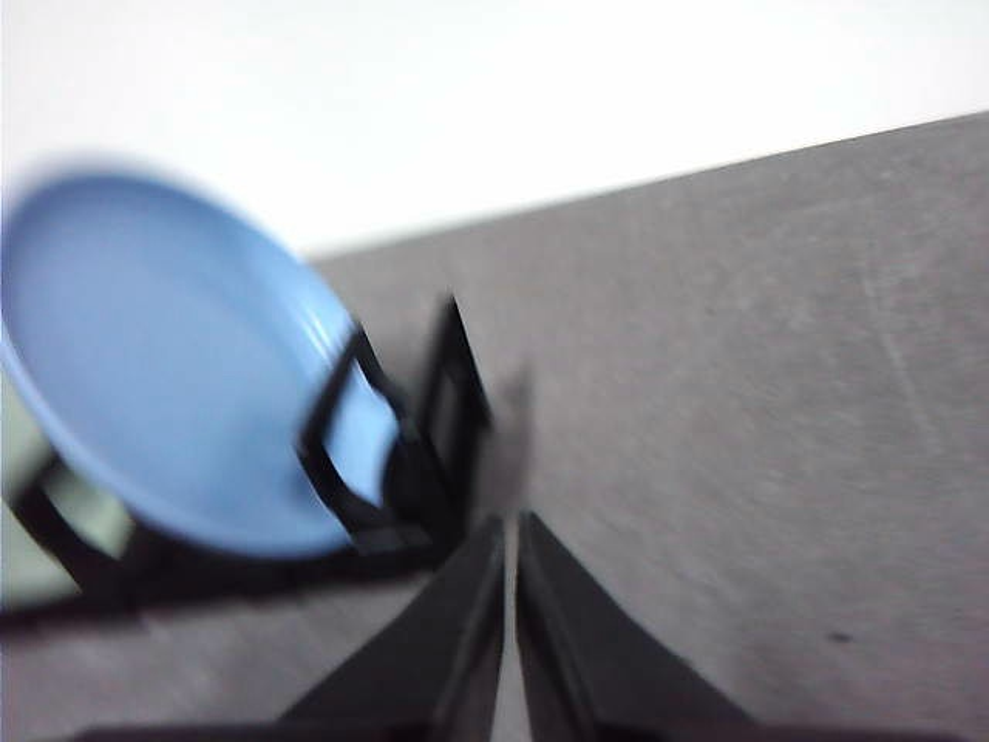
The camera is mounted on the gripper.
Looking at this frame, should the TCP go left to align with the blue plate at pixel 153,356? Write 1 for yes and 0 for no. 1
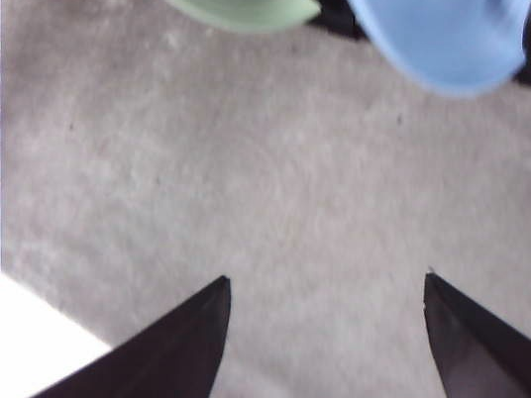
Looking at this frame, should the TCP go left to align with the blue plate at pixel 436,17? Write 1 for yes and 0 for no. 0
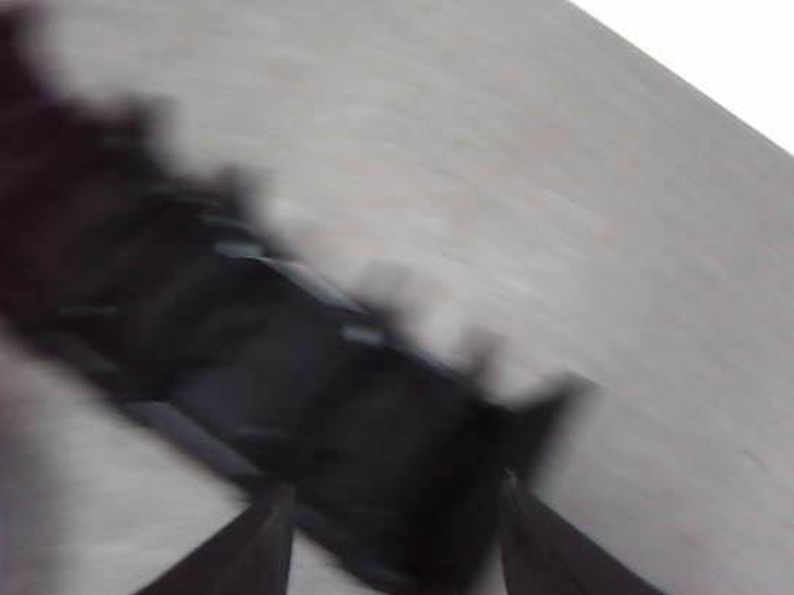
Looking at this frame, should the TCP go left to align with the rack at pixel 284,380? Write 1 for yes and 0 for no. 1
